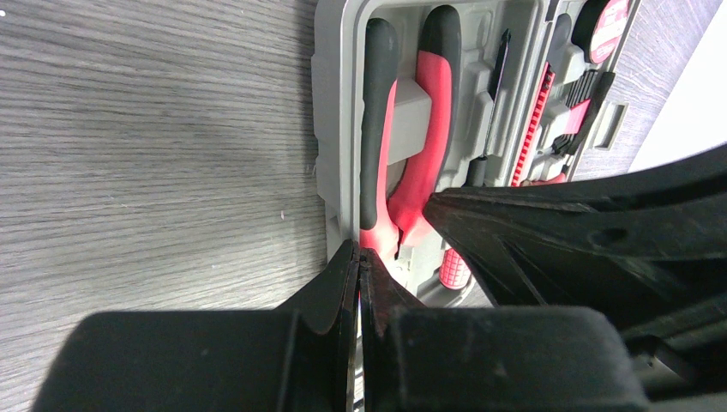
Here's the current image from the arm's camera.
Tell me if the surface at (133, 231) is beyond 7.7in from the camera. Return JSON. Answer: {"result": false}
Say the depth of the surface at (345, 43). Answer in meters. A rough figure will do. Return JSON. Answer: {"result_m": 0.11}
